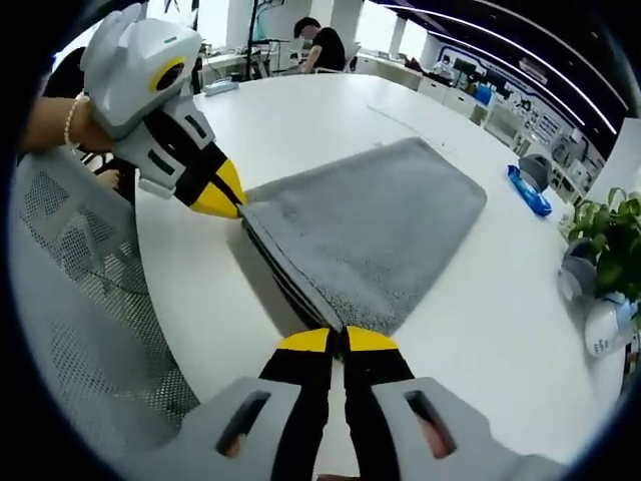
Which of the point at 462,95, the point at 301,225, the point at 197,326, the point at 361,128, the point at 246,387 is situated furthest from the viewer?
the point at 462,95

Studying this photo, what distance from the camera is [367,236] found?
0.20 m

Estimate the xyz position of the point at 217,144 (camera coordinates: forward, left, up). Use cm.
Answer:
(29.8, 19.2, 15.0)

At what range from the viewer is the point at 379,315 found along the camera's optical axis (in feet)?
0.47

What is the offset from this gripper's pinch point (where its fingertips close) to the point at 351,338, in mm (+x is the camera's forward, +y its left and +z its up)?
(-35, 2, 5)

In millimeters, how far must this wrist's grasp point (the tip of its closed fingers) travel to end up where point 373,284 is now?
46

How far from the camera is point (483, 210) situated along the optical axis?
287mm

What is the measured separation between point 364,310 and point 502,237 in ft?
0.90

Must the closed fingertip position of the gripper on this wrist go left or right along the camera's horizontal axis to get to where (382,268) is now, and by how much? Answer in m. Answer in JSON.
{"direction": "right", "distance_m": 0.033}

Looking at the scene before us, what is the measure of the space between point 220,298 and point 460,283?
237 millimetres

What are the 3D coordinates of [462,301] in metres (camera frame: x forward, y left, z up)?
(0.182, -0.136, -0.070)

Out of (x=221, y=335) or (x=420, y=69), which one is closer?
(x=221, y=335)

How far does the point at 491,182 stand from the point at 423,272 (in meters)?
0.35

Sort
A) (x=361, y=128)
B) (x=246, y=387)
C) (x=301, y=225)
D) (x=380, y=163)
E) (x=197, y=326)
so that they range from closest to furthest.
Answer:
(x=246, y=387) < (x=197, y=326) < (x=301, y=225) < (x=380, y=163) < (x=361, y=128)

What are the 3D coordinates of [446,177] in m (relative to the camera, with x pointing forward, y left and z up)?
(0.299, -0.185, 0.091)

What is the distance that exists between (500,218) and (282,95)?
1.955ft

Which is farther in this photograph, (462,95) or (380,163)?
(462,95)

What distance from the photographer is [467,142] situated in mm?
490

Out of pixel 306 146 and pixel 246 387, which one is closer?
pixel 246 387

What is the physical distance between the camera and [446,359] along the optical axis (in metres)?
0.14

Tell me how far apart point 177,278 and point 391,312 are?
191 mm

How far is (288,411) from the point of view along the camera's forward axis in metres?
0.04

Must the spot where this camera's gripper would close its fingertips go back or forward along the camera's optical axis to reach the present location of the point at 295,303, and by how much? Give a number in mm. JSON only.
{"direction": "forward", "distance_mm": 31}

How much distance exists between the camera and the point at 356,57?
243.9 cm

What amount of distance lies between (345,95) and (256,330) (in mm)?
643

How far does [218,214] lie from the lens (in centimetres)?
16.2

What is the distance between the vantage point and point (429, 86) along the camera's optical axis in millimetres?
2041
